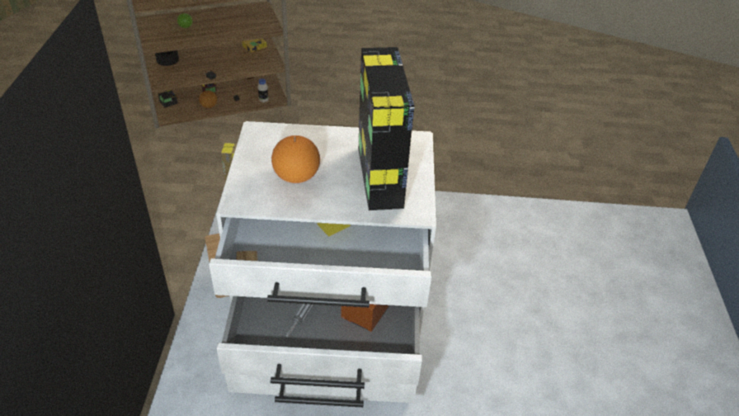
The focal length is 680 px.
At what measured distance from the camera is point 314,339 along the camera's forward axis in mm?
1226

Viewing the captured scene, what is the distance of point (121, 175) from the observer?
67.81 inches

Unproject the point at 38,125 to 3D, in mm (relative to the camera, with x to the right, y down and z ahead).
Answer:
(-632, -157, 1299)

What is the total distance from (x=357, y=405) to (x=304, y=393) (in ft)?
0.349

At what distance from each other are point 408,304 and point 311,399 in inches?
10.42

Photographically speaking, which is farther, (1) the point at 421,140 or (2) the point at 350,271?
(1) the point at 421,140

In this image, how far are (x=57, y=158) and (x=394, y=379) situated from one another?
0.813 m

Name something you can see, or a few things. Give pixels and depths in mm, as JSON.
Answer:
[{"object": "box", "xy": [384, 127], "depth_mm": 1005}, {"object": "screwdriver", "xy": [299, 316], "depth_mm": 1241}]

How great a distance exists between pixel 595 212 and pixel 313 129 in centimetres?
85.3

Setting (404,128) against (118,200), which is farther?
(118,200)

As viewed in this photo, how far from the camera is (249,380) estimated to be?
3.957ft

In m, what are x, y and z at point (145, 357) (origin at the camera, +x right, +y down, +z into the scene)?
(-0.659, 0.441, 2.002)

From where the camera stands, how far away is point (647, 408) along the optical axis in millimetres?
1347

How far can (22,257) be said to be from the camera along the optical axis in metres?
1.277

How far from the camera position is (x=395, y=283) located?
1.045m

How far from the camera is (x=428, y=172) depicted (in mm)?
1195

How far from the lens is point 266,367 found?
115.1 centimetres

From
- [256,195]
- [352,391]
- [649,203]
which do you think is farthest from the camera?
[649,203]
